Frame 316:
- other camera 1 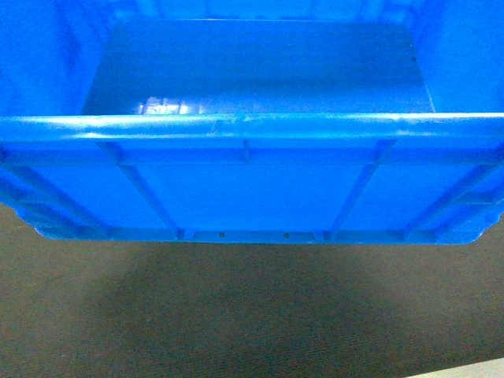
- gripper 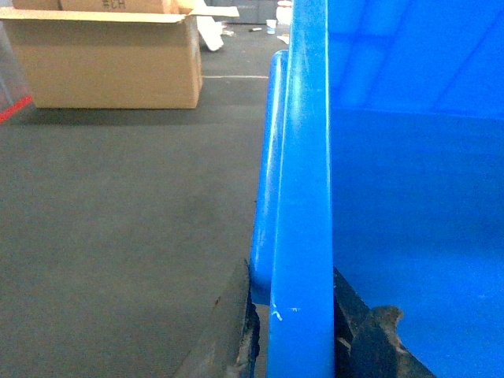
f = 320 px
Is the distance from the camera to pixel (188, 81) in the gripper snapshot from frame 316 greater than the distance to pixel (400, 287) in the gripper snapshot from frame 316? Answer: Yes.
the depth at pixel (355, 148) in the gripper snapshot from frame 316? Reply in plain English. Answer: The camera is 11.0in from pixel (355, 148) in the gripper snapshot from frame 316.
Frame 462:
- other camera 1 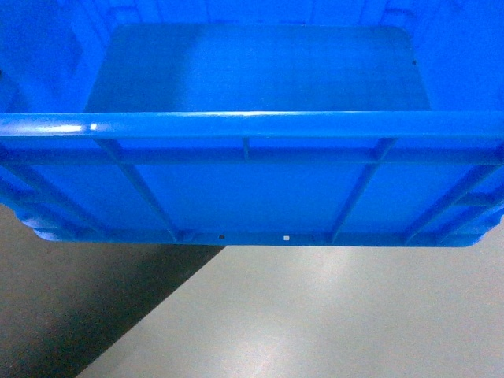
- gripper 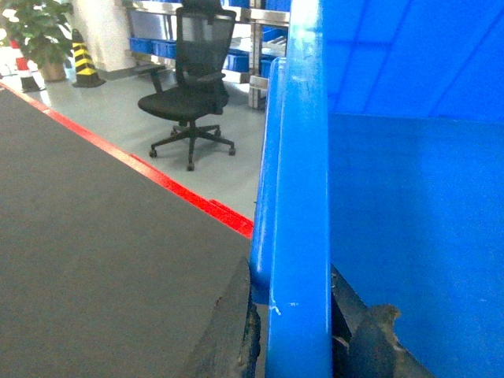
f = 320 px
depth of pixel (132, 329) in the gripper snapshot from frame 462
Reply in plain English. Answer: About 14.9in from the camera.
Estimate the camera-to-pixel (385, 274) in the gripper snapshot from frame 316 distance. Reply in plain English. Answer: Estimated at 9.2in.
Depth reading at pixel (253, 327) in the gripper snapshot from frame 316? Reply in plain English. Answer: It's 3.2in away.
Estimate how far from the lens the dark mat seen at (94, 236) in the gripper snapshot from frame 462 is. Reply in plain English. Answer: That's 20.4in.
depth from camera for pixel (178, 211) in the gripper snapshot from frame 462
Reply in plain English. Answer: 22.6in or so.
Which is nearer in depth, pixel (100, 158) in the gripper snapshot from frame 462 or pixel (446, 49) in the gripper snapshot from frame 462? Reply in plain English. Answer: It's pixel (446, 49) in the gripper snapshot from frame 462.
